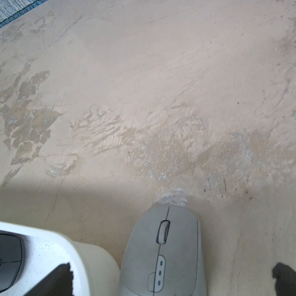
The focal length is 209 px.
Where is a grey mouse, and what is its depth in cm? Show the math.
Pixel: (163, 265)
Endpoints: (120, 276), (205, 276)
Apparent size = 205 - 120 = 85 px
Physical size: about 6.3 cm
Distance from the camera = focal length * physical size / apparent size = 209 * 6.3 / 85 = 15.5 cm
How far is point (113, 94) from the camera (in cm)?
27.5
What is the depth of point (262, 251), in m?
0.168
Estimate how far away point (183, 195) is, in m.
0.203
